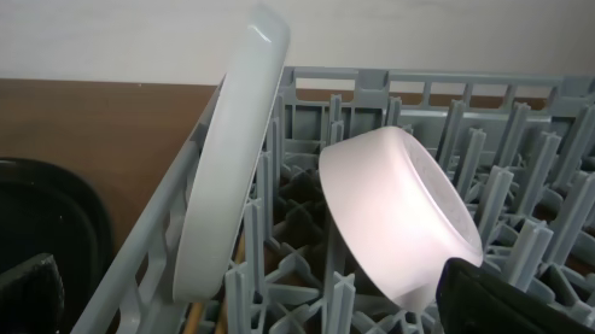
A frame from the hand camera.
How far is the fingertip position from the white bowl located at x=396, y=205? 14.4 cm
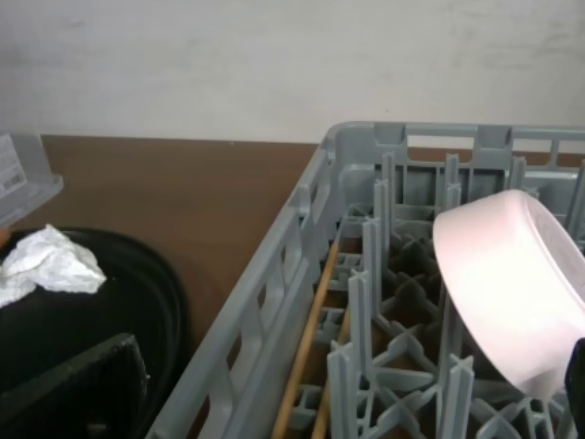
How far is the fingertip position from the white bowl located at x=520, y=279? 14.3 cm
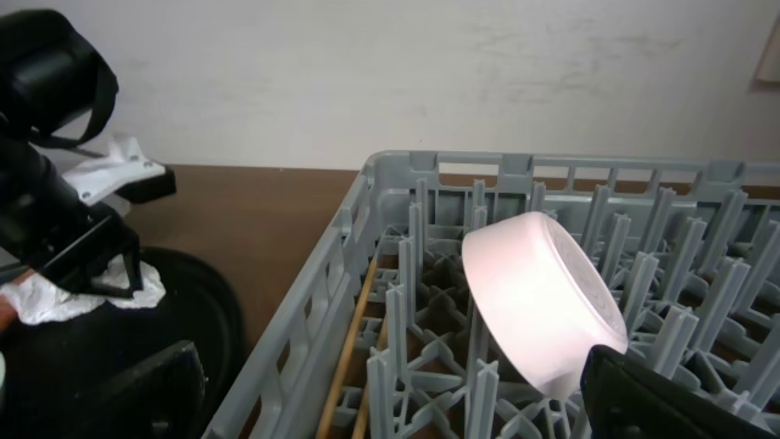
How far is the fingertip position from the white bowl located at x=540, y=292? 14.4 cm
